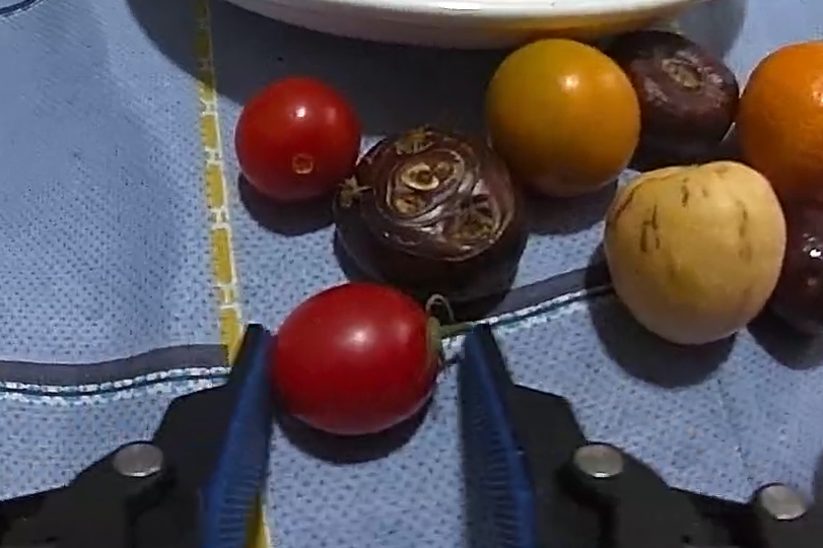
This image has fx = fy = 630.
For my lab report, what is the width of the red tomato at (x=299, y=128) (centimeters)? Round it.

3 centimeters.

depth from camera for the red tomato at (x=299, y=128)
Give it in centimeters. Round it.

14 centimeters.

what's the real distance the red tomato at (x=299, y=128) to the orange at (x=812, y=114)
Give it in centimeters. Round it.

12 centimeters.

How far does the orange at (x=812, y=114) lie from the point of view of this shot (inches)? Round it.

5 inches.

